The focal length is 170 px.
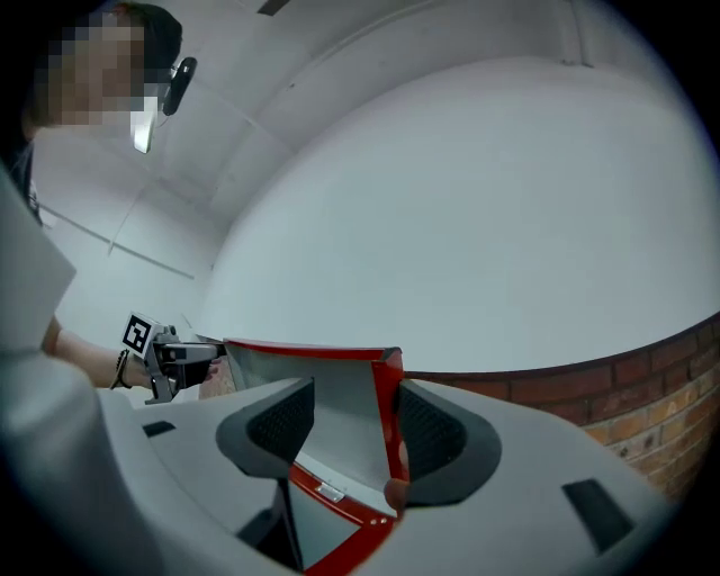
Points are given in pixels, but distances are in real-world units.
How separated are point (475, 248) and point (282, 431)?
0.325 metres

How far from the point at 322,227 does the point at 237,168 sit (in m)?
1.937

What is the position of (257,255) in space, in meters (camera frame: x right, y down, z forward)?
(-0.556, -0.178, 0.829)

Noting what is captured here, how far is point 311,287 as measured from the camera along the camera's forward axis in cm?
45.4

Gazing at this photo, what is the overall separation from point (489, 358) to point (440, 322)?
88 millimetres

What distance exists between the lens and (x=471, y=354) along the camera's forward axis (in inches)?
8.00

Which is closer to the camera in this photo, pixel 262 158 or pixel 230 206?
pixel 262 158

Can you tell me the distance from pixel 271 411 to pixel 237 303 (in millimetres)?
937

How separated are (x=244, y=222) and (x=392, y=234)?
70.61 inches

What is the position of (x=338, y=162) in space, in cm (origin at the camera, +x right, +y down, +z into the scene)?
(-10.1, -58.3, 67.5)

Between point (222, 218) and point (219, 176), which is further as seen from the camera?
point (222, 218)

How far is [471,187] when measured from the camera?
0.280 meters

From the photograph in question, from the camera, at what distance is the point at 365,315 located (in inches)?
12.83

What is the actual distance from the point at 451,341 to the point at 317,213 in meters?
0.585

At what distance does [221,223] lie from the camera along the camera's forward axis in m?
2.143

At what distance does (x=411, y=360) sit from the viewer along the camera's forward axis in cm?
24.8

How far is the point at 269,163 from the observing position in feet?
4.716

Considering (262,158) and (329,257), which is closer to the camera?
(329,257)

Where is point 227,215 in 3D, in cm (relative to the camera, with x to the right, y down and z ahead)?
(-202.1, -112.4, 209.6)

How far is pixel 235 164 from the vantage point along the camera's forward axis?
1.387 meters

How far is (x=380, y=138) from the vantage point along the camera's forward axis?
552 millimetres

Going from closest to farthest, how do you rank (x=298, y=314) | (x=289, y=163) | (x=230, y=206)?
(x=298, y=314)
(x=289, y=163)
(x=230, y=206)

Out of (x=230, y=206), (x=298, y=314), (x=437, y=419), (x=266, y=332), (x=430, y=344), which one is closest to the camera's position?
(x=437, y=419)
